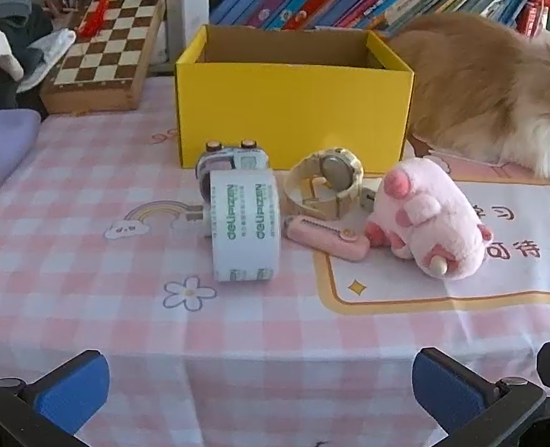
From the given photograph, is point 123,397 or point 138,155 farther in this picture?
point 138,155

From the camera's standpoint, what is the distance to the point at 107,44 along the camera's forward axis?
2.146 ft

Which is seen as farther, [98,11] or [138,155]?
[98,11]

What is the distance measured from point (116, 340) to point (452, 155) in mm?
455

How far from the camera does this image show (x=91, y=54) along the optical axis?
2.108 feet

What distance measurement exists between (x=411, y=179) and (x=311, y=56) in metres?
0.350

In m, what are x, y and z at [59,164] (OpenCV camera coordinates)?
(-0.251, -0.071, 0.504)

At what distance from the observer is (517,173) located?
533 millimetres

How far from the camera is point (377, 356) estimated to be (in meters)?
0.301

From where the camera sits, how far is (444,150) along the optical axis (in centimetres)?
57.3

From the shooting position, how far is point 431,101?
58.0 centimetres

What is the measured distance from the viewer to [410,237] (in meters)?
0.359

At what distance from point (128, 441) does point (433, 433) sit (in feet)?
0.851

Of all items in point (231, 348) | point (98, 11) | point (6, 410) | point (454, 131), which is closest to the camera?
point (6, 410)

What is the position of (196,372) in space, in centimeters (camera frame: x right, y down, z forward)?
(-5.3, 10.1, 30.3)

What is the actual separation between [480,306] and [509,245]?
0.101 meters

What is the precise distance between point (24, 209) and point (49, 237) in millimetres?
66

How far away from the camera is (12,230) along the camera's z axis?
1.306ft

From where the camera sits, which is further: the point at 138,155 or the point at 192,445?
the point at 138,155

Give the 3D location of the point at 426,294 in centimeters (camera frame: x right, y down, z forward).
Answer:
(11.8, 5.5, 34.8)

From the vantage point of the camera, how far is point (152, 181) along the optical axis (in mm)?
474

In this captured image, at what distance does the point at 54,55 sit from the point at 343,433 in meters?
0.655

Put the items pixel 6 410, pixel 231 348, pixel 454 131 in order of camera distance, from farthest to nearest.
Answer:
1. pixel 454 131
2. pixel 231 348
3. pixel 6 410
